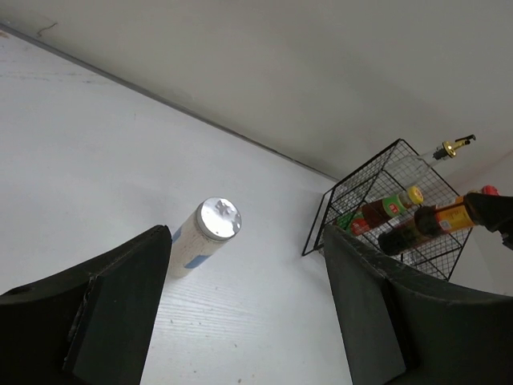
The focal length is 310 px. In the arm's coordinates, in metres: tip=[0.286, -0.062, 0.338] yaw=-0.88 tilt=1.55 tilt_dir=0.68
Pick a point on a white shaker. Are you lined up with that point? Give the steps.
White shaker: at (214, 224)
Where the gripper would land if lowered vertically: (103, 353)
Error right in the image ≈ 0.060 m
Error up in the image ≈ 0.120 m
Image right, in the arm's axes = (cos(yaw), sin(yaw)) = (cos(-0.88), sin(-0.88)) = (0.637, -0.771)
Image up, in the arm's axes = (-sin(yaw), cos(yaw)) = (0.771, 0.637)
Move = error right · image right + error up · image up = 0.060 · (0.637, -0.771) + 0.120 · (0.771, 0.637) = (0.131, 0.030) m
Target = tip + move = (0.286, -0.062) + (0.131, 0.030) = (0.417, -0.032) m
Distance to move = √(0.131² + 0.030²) = 0.134 m
Lined up (within 0.02 m)? 0.134 ≥ 0.02, so no
